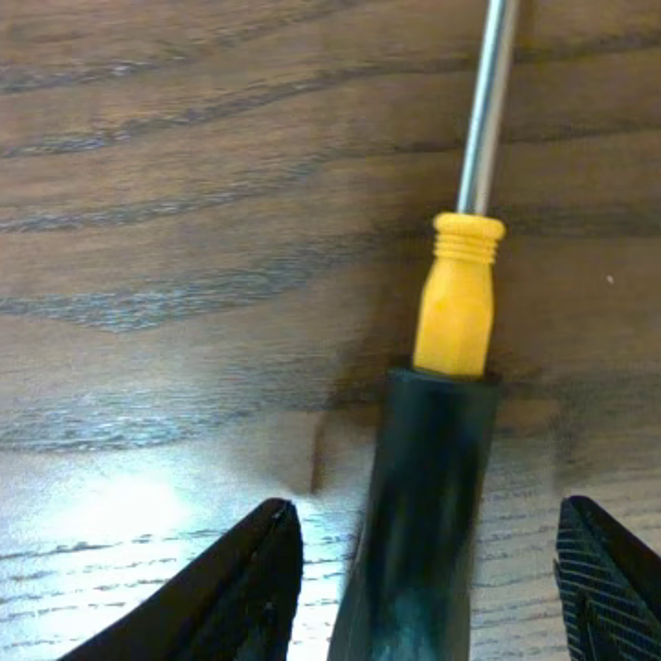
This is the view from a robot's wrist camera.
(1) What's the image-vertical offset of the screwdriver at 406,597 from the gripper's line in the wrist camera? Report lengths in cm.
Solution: Down: 0.4 centimeters.
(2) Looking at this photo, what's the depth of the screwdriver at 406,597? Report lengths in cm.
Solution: Approx. 9.0 centimeters.
